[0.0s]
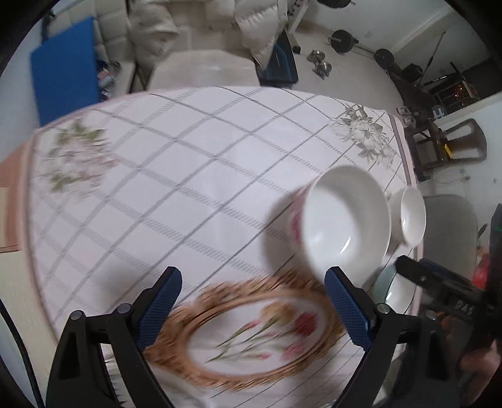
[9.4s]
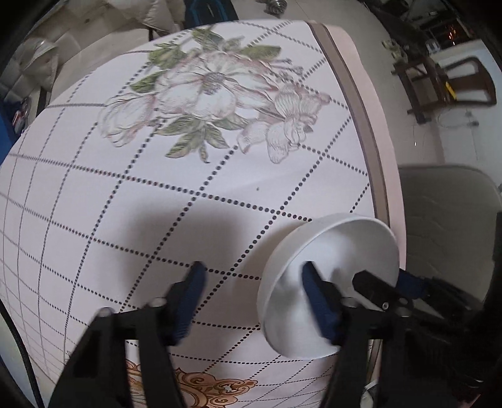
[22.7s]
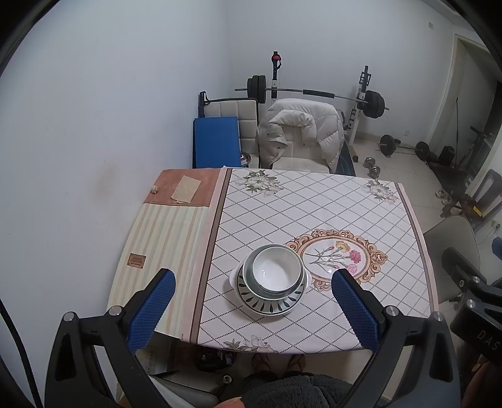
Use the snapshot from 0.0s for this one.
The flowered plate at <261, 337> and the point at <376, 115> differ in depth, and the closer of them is the flowered plate at <261, 337>.
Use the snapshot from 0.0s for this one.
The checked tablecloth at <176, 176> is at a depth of 23 cm.
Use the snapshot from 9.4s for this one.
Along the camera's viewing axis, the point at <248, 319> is 16 cm out.
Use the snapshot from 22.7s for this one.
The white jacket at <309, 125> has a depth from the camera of 113 cm.
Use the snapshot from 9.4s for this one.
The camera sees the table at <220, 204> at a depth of 14 cm.
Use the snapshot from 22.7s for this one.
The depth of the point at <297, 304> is 49 cm.
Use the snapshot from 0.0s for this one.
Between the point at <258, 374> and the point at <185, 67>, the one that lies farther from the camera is the point at <185, 67>.
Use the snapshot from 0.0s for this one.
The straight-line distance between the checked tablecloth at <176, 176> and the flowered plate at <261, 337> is 25 cm.
